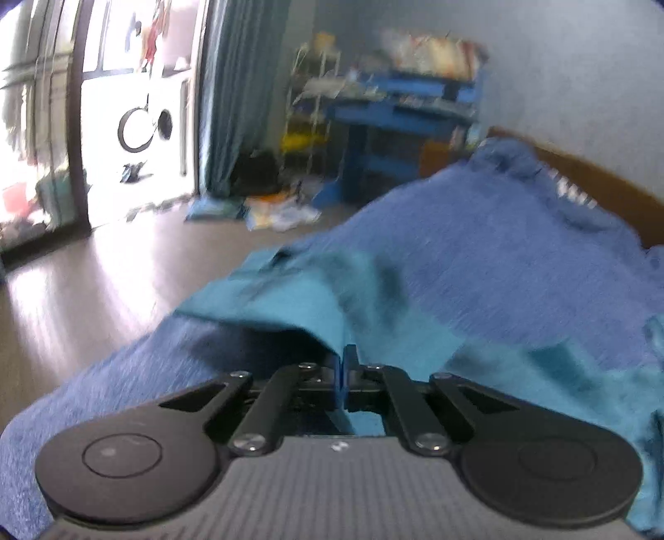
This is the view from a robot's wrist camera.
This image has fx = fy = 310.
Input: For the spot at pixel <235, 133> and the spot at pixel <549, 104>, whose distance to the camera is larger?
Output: The spot at pixel <235, 133>.
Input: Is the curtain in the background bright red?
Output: No, the curtain is not bright red.
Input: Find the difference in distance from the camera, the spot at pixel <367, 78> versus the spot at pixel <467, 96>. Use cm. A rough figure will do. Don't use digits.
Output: Twenty-eight centimetres.
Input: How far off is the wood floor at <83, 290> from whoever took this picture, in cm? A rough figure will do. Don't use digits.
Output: One hundred fifteen centimetres.
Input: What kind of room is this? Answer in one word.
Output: Bedroom
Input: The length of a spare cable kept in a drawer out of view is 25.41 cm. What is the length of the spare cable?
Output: The spare cable is 25.41 cm long.
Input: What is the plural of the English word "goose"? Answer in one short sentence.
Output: The plural of "goose" is "geese".
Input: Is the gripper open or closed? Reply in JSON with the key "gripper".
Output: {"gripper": "closed"}
